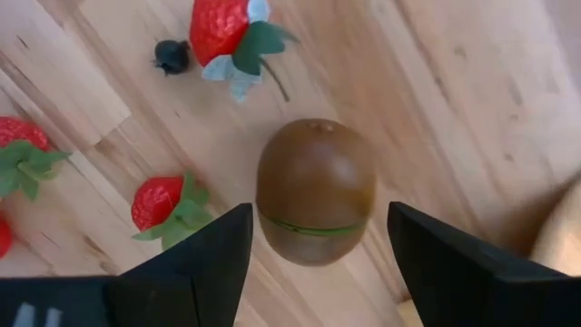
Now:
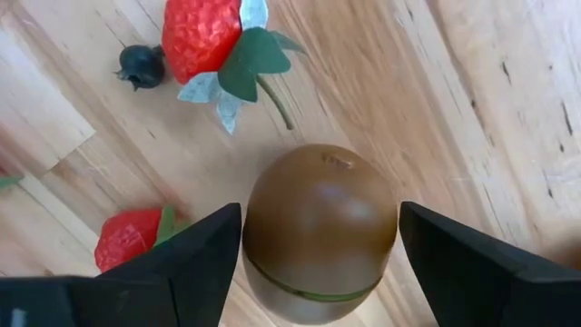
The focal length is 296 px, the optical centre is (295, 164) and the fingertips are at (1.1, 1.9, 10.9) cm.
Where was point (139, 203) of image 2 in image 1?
[164, 174]
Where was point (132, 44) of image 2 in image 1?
[163, 39]
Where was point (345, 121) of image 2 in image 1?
[333, 98]
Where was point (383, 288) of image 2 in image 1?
[368, 240]
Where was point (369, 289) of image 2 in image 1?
[357, 226]
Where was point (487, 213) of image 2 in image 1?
[456, 175]
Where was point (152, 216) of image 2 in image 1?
[175, 182]
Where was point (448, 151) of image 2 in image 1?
[418, 120]
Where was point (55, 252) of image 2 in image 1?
[94, 220]
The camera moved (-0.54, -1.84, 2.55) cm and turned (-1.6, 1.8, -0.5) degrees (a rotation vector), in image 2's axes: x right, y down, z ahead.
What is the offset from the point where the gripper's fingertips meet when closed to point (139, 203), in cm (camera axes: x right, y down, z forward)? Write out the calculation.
Match in image 1: (164, 174)
Lens distortion: small
With the camera's turn undone = (164, 174) rotated by (1.6, -1.8, 0.5) degrees = (153, 165)
Disparity in y = 165 - 203 = -38 px
Pixels from centre = 165 - 164 = 1 px
Depth = (focal length * move down - pixels from centre * move ahead) / disparity = (296 * (-1.84) - 1 * 2.55) / (-38) = (-544.64 - 2.55) / (-38) = -547.19 / (-38) = 14.4 cm
Right of the camera = (x - centre x) * depth / focal length = (139 - 295) * 14.4 / 296 = -7.6 cm
Down from the camera = (y - centre y) * depth / focal length = (203 - 164) * 14.4 / 296 = 1.9 cm
From the fingertips = (right, down, depth) - fingertips = (-7.6, 1.9, 14.4) - (1.1, 1.9, 10.9) = (-8.7, 0.0, 3.5) cm
Would the fingertips close on that exact spot? no
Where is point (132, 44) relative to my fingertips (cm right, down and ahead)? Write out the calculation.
Match in image 1: (163, 39)
Lens distortion: small
With the camera's turn undone = (163, 39) rotated by (1.6, -1.8, 0.5) degrees = (151, 26)
Disparity in x = 151 - 132 = 19 px
Pixels from centre = 151 - 295 = -144 px
Depth = (focal length * move right - pixels from centre * move ahead) / disparity = (296 * (-0.54) - (-144) * 2.55) / 19 = (-159.84 - (-367.2)) / 19 = 207.36 / 19 = 10.9 cm
Right of the camera = (x - centre x) * depth / focal length = (132 - 295) * 10.9 / 296 = -6.0 cm
Down from the camera = (y - centre y) * depth / focal length = (44 - 164) * 10.9 / 296 = -4.4 cm
From the fingertips = (right, down, depth) - fingertips = (-6.0, -4.4, 10.9) - (1.1, 1.9, 10.9) = (-7.1, -6.3, 0.0) cm
Would the fingertips close on that exact spot? no
